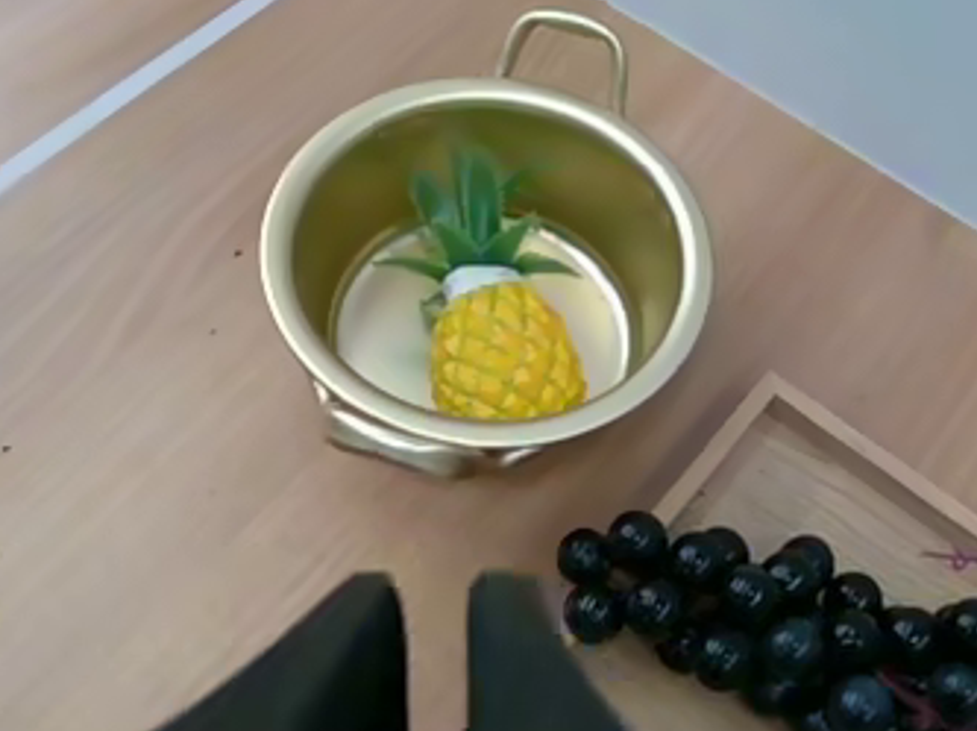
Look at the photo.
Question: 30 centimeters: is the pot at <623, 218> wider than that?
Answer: no

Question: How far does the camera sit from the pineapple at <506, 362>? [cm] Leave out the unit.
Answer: 41.0

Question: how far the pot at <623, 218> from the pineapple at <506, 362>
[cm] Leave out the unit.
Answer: 9.1

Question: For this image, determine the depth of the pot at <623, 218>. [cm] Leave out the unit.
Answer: 46.6

